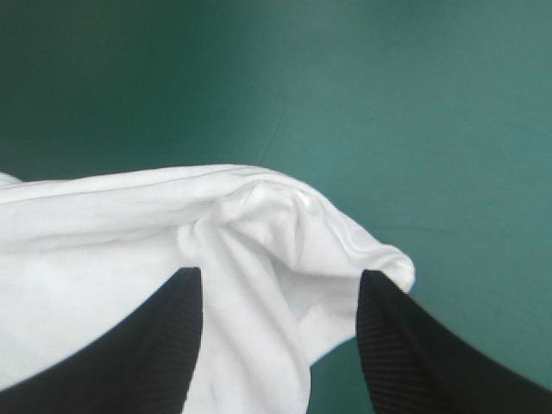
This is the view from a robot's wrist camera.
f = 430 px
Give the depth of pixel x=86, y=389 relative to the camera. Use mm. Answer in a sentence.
The estimated depth of pixel x=86, y=389 from the camera is 64 mm.
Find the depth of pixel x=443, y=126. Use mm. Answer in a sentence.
The z-distance from the camera to pixel x=443, y=126 is 231 mm.
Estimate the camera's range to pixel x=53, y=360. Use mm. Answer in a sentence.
From the viewpoint of this photo, pixel x=53, y=360 is 227 mm away.
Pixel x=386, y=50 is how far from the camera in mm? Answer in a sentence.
The estimated depth of pixel x=386, y=50 from the camera is 238 mm.
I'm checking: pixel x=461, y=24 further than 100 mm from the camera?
Yes
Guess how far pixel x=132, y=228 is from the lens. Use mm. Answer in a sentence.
In this image, the depth of pixel x=132, y=228 is roughly 229 mm.
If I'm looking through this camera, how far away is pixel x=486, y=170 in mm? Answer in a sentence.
Pixel x=486, y=170 is at a depth of 226 mm.
